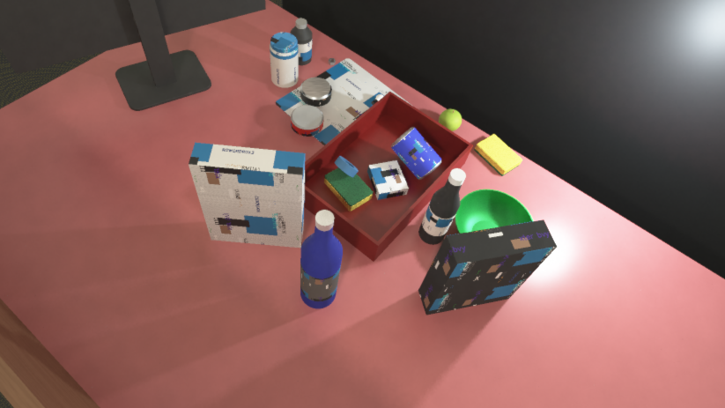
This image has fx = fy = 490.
Which of these two is further from the camera: the box at x=388, y=180, the bottle at x=442, y=209? Answer in JSON.

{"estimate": "box"}

the depth at the spot at pixel x=625, y=88, in meters? Answer in JSON.

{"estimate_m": 1.26}

Give me the depth of the monitor at x=112, y=20. (in meters) Answer in JSON.

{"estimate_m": 1.11}

What distance is the spot at pixel x=608, y=218 from the camera at, in meters? Answer in JSON.

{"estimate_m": 1.23}

Report the point-to-point distance between the spot at pixel x=184, y=63 and the spot at pixel x=351, y=223. (in meters) Answer in JSON.

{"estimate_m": 0.70}

Which one is more in the foreground, the spot at pixel x=524, y=212 or the spot at pixel x=184, y=63? Answer in JSON.

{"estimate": "spot at pixel x=524, y=212"}

